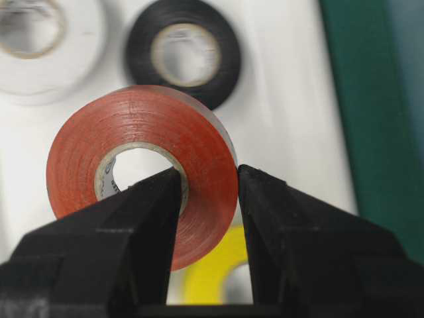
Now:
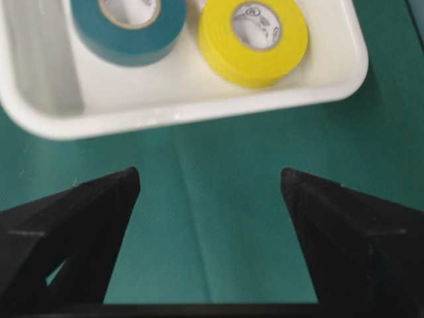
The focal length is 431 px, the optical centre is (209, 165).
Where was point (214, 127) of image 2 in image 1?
out of view
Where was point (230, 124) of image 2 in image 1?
out of view
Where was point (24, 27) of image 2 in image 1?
out of view
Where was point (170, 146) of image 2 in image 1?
out of view
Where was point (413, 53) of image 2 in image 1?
out of view
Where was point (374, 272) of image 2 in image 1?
on the gripper
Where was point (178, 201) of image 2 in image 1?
out of view
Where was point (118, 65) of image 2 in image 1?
out of view
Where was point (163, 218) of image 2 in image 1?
out of view
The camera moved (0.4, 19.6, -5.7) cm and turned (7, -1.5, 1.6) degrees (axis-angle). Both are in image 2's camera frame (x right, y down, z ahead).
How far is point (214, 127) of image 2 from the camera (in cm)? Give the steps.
Same point in image 1: out of view, so can't triangulate
Depth by eye ≈ 28.8 cm
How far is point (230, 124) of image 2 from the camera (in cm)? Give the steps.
Same point in image 1: out of view, so can't triangulate
Depth by eye ≈ 29.2 cm
